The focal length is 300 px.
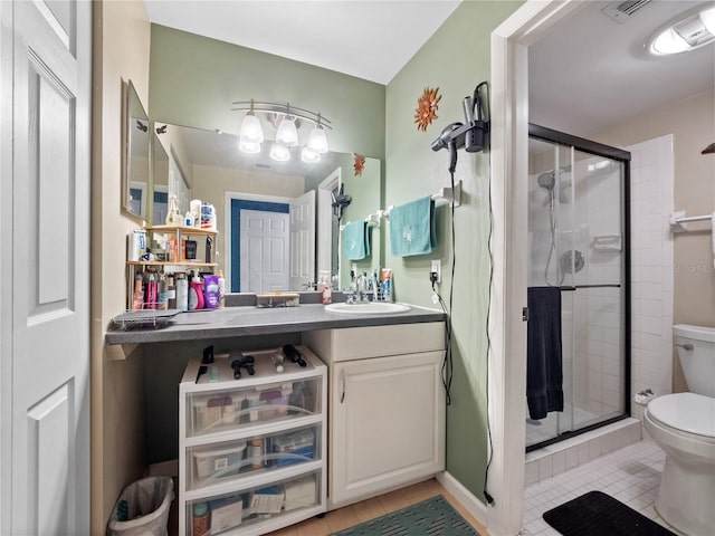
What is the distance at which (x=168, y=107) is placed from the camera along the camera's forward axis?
5.67 ft

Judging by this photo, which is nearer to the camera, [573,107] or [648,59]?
[648,59]

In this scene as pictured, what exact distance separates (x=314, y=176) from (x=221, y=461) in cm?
163

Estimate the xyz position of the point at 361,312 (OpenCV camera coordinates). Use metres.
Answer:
(0.02, 0.24, 1.63)

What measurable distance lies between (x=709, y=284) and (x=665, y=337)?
42 centimetres

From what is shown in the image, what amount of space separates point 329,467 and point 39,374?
3.61 feet

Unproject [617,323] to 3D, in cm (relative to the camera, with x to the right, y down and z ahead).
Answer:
(194, 41, 226)

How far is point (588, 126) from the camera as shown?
2406 mm

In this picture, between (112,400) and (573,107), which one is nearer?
(112,400)

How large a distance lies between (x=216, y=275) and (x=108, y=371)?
29.3 inches

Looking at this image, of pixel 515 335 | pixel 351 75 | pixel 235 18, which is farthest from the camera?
pixel 351 75

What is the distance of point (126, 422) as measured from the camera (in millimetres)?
1301

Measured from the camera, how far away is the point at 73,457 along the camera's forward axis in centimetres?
91

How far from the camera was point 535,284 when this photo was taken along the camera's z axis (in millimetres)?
2137

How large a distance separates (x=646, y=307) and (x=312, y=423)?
2.43 meters

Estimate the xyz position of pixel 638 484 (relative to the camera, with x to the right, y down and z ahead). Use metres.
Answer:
(1.50, 1.15, 1.62)

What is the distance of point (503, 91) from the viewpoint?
124cm

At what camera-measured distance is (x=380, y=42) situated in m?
1.82

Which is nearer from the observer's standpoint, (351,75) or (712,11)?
(712,11)

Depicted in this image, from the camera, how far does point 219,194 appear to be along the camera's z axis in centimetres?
181

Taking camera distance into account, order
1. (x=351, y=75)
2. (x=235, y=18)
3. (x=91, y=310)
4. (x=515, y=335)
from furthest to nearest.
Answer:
(x=351, y=75) → (x=235, y=18) → (x=515, y=335) → (x=91, y=310)

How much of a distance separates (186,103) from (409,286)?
5.65 ft

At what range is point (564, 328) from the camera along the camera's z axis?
2.18m
